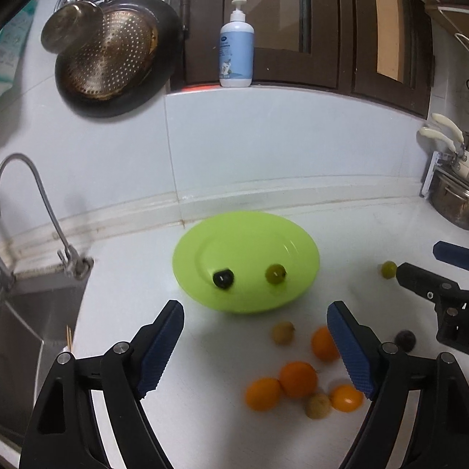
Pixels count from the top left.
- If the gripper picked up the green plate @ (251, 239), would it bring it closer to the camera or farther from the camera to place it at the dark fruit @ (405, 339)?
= closer
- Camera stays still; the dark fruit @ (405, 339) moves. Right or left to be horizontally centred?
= left
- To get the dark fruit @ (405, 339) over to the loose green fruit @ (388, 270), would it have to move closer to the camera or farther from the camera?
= farther
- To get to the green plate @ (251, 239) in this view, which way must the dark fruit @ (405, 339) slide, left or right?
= left
